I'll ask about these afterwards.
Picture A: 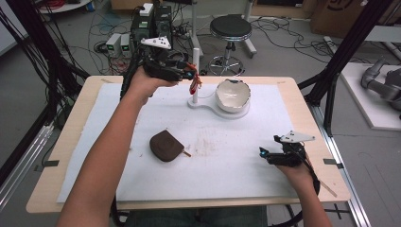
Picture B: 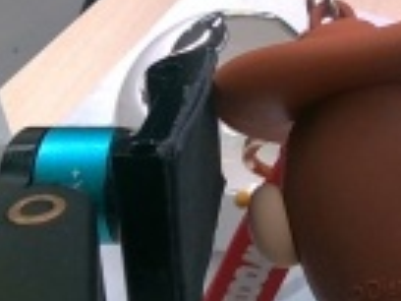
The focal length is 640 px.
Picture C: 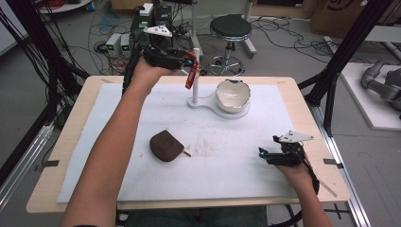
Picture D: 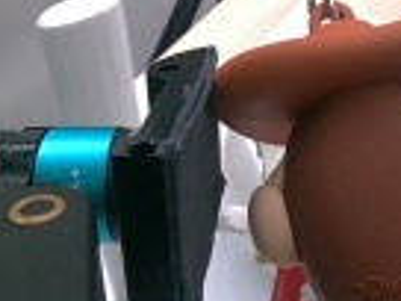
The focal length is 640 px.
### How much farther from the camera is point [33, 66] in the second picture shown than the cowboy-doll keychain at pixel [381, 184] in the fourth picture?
439 mm

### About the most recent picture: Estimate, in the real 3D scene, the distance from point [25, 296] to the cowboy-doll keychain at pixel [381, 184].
48 mm

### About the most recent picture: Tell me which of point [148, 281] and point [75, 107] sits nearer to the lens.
Point [148, 281]

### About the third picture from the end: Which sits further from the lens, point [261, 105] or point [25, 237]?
Point [261, 105]

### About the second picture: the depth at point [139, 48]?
525 mm

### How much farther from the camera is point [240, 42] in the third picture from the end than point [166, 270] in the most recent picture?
280 mm

